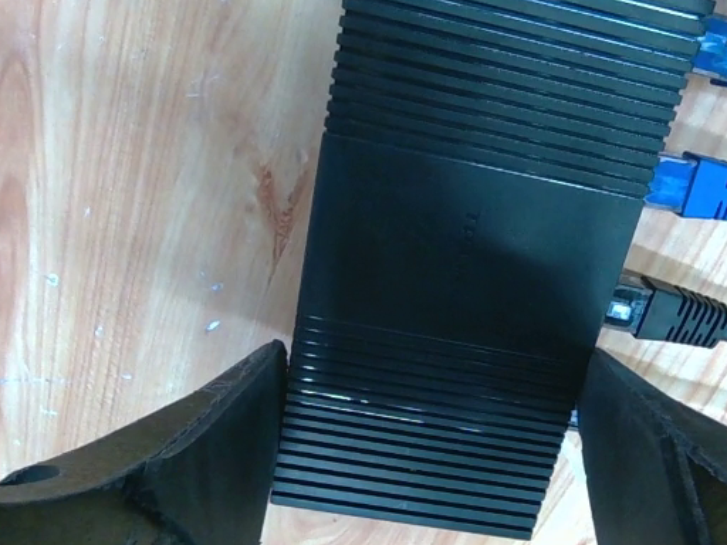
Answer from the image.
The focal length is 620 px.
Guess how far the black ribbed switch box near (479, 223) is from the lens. 12.0 cm
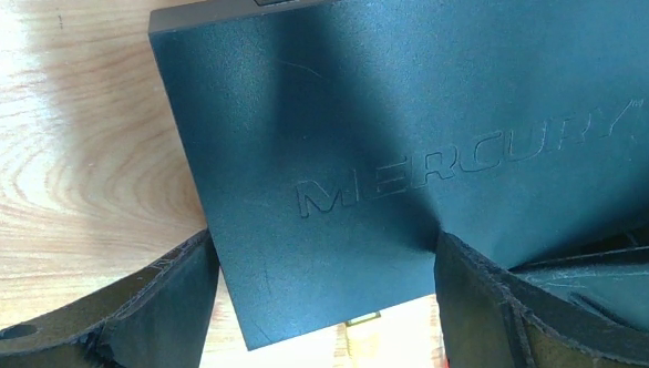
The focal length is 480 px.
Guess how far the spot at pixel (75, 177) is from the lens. 13.3 cm
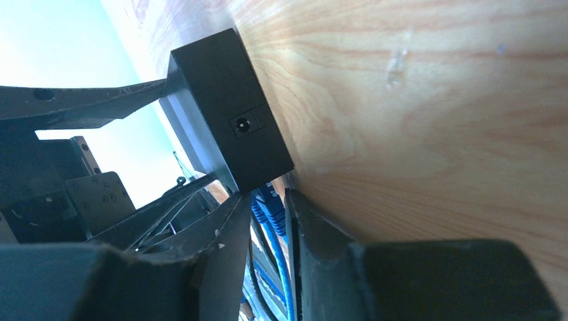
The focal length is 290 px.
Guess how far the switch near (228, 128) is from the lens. 12.2 cm
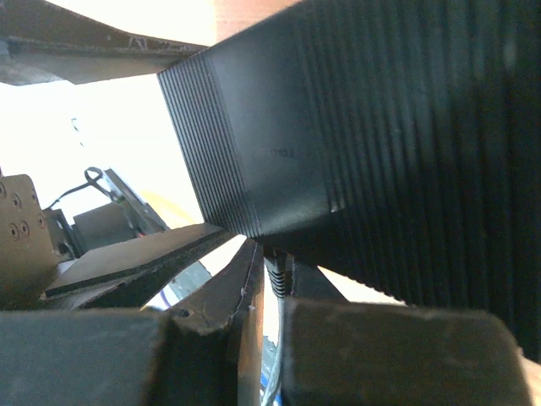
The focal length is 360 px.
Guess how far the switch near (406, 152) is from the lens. 6.1 cm
